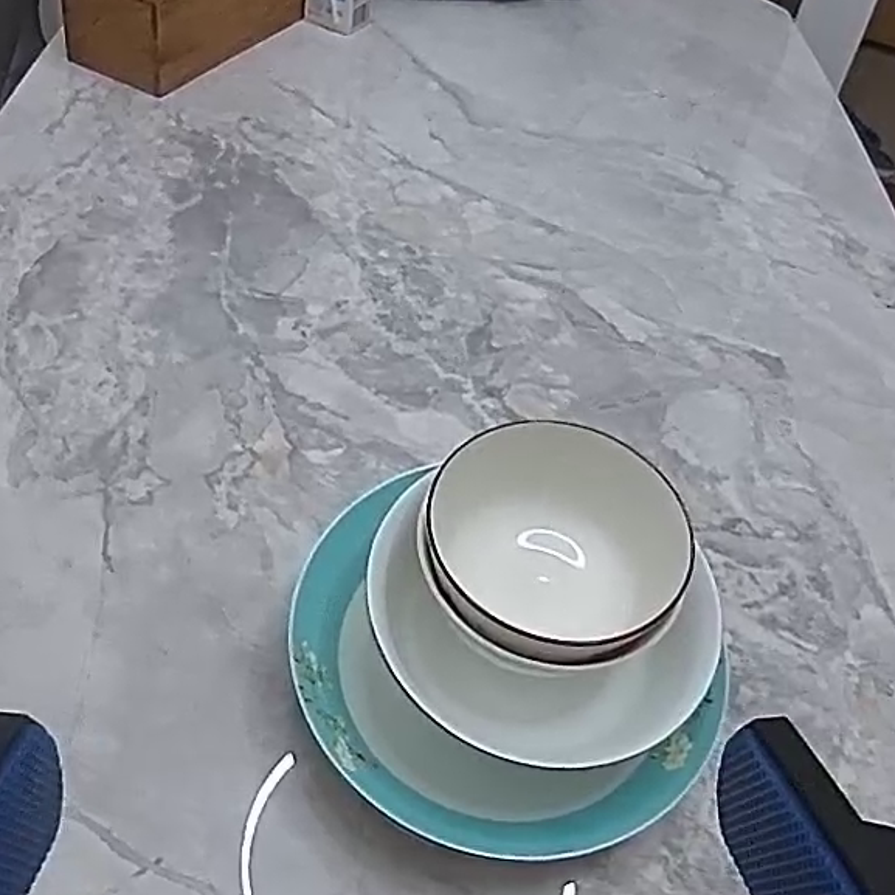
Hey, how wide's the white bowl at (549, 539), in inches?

approximately 4 inches

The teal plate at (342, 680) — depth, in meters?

approximately 0.42 meters

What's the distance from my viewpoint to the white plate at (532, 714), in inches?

approximately 15 inches

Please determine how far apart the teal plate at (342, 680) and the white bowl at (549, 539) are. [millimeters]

approximately 111 millimeters

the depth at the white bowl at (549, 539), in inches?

approximately 16 inches

